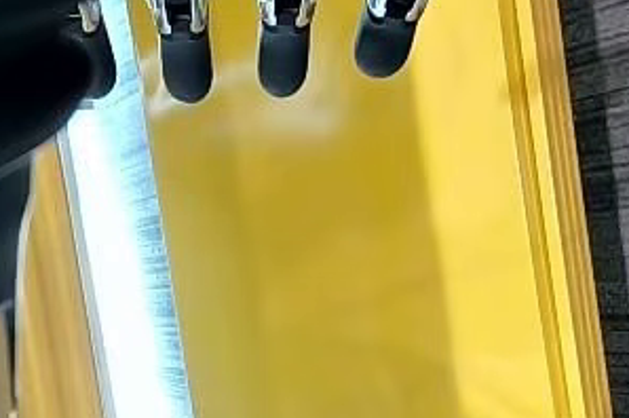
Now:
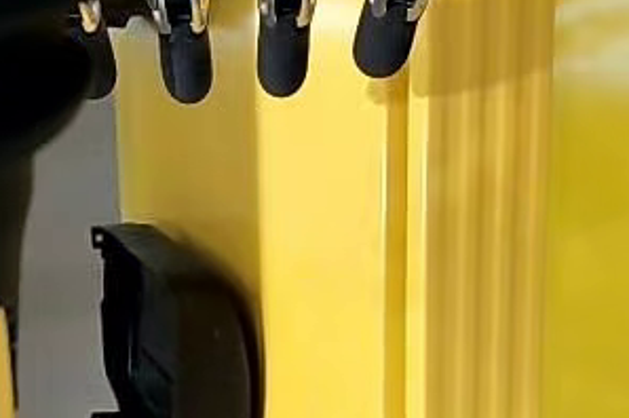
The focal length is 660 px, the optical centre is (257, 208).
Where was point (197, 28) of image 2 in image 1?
on the gripper
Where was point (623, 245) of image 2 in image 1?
[300, 267]
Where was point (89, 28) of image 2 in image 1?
on the gripper
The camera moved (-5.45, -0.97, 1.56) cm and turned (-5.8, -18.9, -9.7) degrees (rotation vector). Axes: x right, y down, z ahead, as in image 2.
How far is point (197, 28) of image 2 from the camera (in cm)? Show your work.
Same point in image 1: it moves with the camera, so can't triangulate
Depth by eye ≈ 15.0 cm
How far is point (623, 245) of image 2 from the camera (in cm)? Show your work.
Same point in image 1: (300, 267)
Lens distortion: small
Without the rotation = (300, 267) rotated by (5.8, 18.9, 9.7) degrees = (524, 228)
Disparity in x = 524 - 623 = -99 px
Pixels from centre = 524 - 257 = 267 px
Depth = (focal length × move right - pixels from centre × move ahead) / disparity = (660 × (-5.45) - 267 × 1.56) / (-99) = (-3597 - 416.52) / (-99) = -4013.52 / (-99) = 40.5 cm
